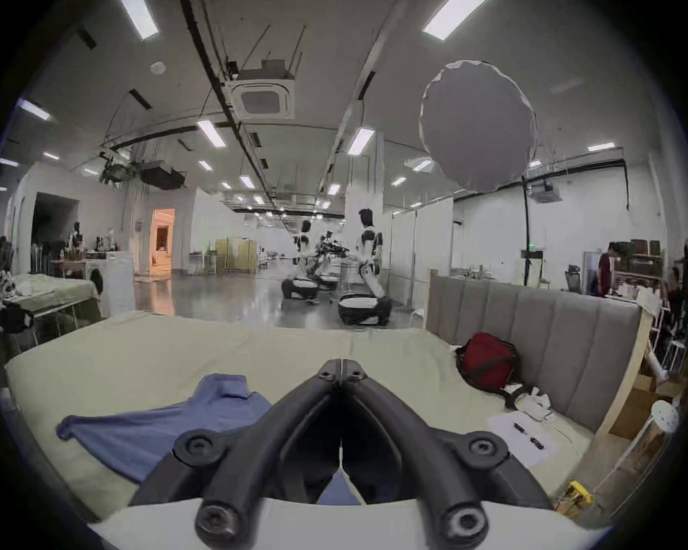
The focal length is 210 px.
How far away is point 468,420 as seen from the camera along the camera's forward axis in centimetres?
40.2

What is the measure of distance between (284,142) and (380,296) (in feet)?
21.852

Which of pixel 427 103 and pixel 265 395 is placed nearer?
pixel 265 395

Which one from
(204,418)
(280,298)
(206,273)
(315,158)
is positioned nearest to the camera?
(204,418)

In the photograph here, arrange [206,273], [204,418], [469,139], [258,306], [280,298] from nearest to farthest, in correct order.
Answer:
1. [204,418]
2. [469,139]
3. [258,306]
4. [280,298]
5. [206,273]

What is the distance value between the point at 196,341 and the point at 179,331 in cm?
17.7

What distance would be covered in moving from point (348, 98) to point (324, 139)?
2.181 m

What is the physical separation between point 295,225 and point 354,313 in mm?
6184

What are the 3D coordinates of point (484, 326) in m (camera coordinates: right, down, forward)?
(0.592, 0.218, 0.724)

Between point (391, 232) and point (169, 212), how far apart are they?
7.308 meters

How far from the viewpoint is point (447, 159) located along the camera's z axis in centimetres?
112.3

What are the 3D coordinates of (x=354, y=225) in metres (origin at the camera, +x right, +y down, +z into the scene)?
(0.325, -1.454, 6.023)

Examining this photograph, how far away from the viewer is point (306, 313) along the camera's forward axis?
10.214 feet

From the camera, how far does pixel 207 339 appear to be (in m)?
0.800

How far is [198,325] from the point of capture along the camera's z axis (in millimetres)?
942

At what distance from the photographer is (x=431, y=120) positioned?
1046 millimetres

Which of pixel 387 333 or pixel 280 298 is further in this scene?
pixel 280 298

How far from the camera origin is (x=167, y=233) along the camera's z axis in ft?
17.832

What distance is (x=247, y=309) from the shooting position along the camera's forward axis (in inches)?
123.26

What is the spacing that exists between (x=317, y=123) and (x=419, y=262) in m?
5.263

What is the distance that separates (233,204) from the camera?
7142 millimetres

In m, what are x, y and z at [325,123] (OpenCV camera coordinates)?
(-0.553, -4.631, 5.210)

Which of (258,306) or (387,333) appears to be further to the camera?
(258,306)
